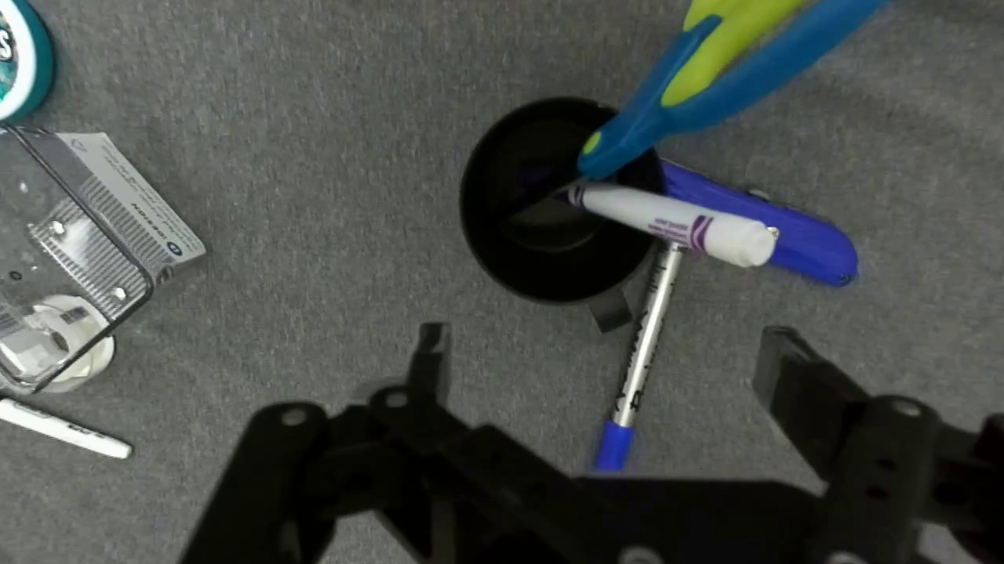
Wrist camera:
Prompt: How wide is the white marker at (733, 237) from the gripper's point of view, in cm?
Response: 1.4

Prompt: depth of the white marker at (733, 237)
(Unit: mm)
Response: 181

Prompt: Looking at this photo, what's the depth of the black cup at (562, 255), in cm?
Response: 30.1

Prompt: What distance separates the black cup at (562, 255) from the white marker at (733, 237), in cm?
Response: 12.7

